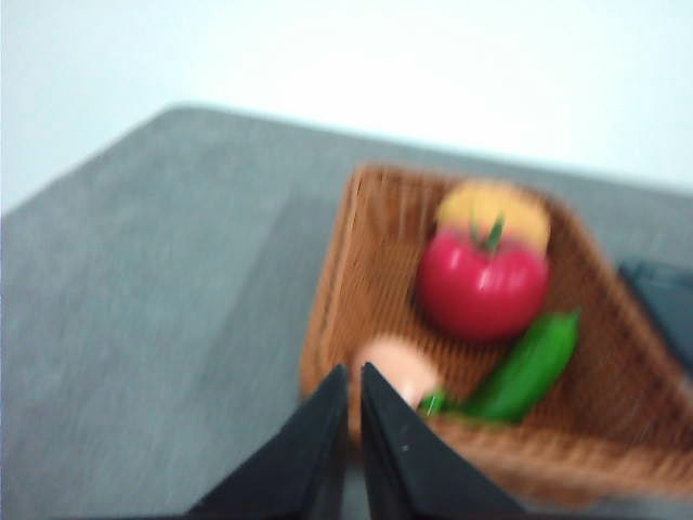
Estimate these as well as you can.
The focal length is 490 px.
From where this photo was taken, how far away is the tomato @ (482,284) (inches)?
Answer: 12.7
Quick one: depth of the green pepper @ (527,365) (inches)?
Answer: 11.5
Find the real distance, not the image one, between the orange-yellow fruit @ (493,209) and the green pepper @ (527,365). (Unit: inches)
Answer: 6.0
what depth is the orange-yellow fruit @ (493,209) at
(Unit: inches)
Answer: 15.8
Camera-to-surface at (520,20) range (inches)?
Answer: 24.9
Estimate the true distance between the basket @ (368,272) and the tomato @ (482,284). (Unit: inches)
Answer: 3.8
